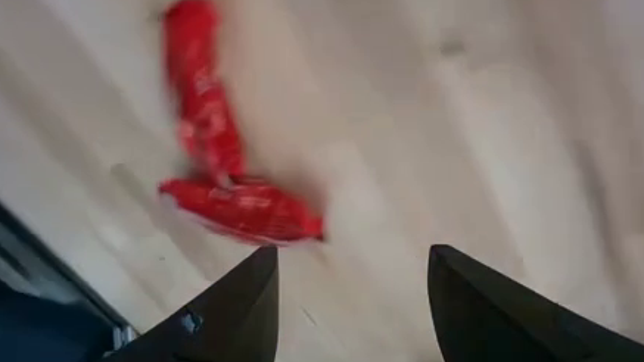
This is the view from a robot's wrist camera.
Estimate how far from the lens point (164, 281) is. Give it in m. Close to 0.305 m.
Estimate how far from the lens point (579, 112) is. Give it in m. Close to 0.178 m.
Estimate how far from the lens point (408, 81) is. Give it in m. Close to 0.188 m.
Estimate how far from the lens point (22, 211) is. Give it in m. Close to 0.298 m.
